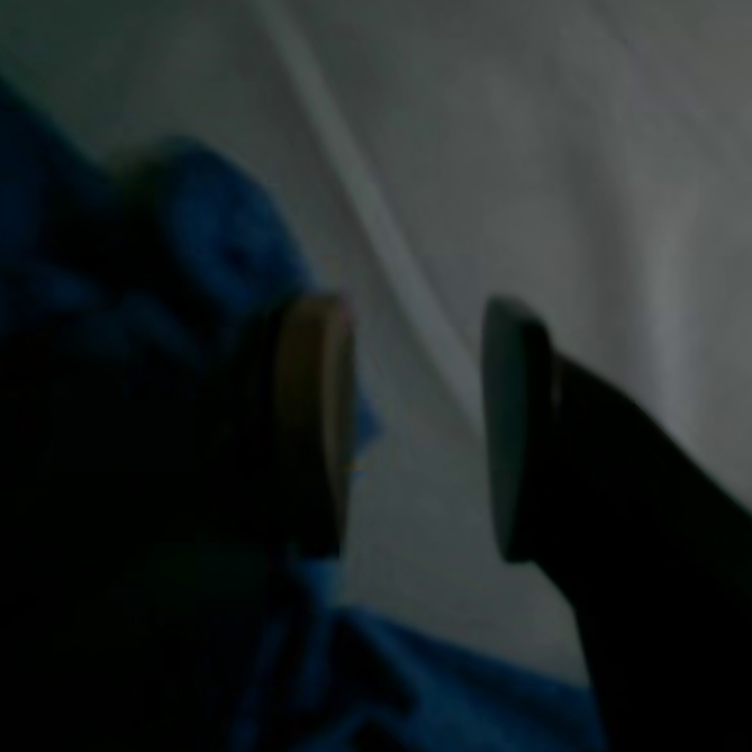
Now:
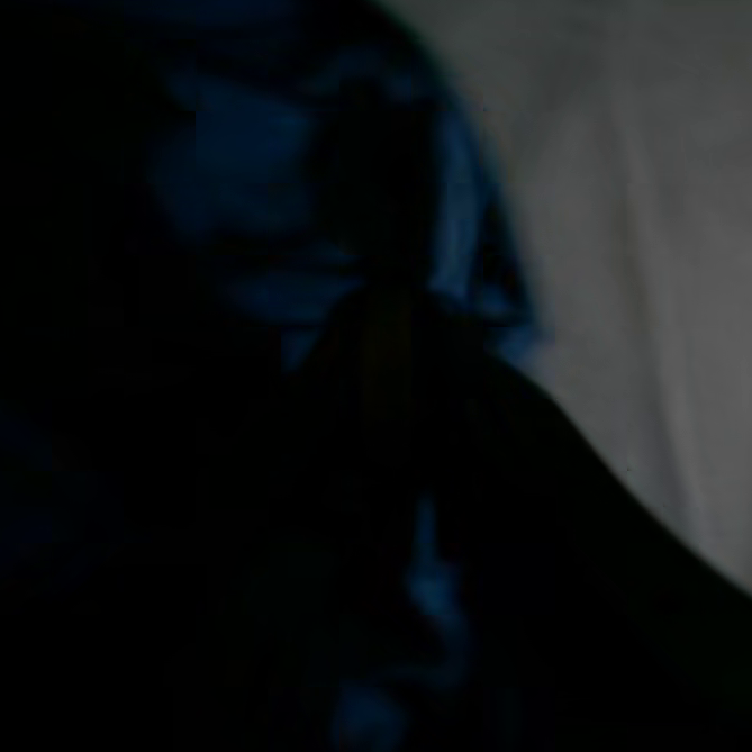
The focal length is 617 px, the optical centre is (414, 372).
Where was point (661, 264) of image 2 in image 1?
[322, 164]
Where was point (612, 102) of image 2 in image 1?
[174, 1]
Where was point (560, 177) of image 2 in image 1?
[130, 120]
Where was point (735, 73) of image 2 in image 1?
out of view
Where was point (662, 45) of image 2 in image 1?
out of view
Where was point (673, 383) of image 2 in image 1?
[388, 299]
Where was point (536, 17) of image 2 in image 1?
out of view
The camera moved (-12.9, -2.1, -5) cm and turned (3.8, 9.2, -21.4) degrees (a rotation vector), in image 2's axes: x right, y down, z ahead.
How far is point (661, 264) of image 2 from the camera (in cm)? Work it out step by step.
Match in image 1: (322, 164)
Lens distortion: small
Corrected for the turn = (322, 164) rotated by (-3.8, -9.2, 21.4) degrees = (300, 165)
Parallax in x = 300 - 661 = -361 px
Pixels from centre = 300 - 414 = -114 px
Depth = (focal length · move right - pixels from centre · move ahead) / parallax = (617 · (-12.9) - (-114) · (-5)) / (-361) = (-7959.3 - 570) / (-361) = -8529.3 / (-361) = 23.6 cm
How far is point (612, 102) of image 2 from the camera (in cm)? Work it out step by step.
Match in image 1: (174, 1)
Lens distortion: small
Corrected for the turn = (174, 1) rotated by (-3.8, -9.2, 21.4) degrees = (220, -46)
Parallax in x = 220 - 612 = -392 px
Pixels from centre = 220 - 414 = -194 px
Depth = (focal length · move right - pixels from centre · move ahead) / parallax = (617 · (-12.9) - (-194) · (-5)) / (-392) = (-7959.3 - 970) / (-392) = -8929.3 / (-392) = 22.8 cm
